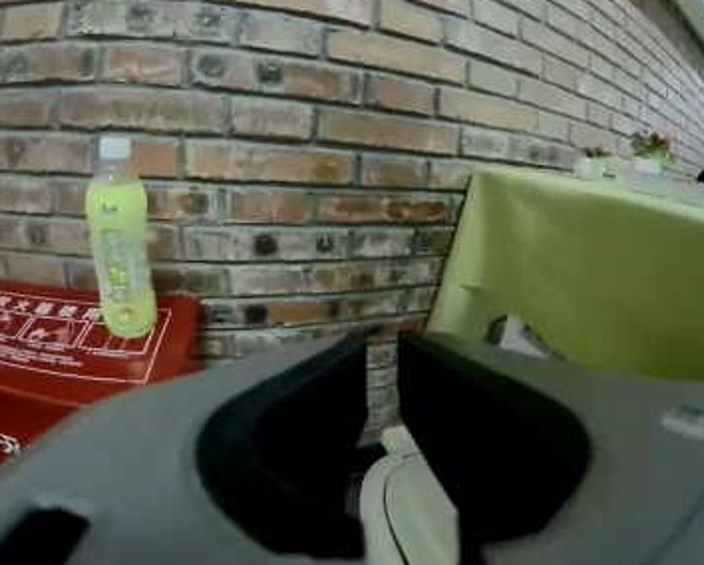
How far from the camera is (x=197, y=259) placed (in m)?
0.407

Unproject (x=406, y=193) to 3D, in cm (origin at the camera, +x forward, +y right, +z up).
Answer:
(45.0, 8.6, 13.6)

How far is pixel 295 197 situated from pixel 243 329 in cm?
22.7

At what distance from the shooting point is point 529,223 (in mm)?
361

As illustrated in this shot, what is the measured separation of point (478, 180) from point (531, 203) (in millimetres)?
118

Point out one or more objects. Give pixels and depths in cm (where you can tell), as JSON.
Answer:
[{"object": "yellow-green bottle", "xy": [118, 243], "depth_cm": 26.4}, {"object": "trash bin", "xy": [404, 546]}]

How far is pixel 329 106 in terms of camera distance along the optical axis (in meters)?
0.358

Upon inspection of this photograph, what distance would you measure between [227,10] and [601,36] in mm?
807

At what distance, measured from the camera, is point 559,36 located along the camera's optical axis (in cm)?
38.6

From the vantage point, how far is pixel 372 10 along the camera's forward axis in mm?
303

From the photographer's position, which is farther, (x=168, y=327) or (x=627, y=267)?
(x=168, y=327)

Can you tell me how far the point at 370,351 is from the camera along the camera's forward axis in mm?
576

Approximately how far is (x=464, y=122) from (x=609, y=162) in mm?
502

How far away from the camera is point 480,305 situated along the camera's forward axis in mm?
519

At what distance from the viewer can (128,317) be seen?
0.305m

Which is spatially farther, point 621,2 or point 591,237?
point 621,2

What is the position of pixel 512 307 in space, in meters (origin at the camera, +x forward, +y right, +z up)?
(0.418, 0.231, -0.046)

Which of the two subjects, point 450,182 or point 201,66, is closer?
point 201,66
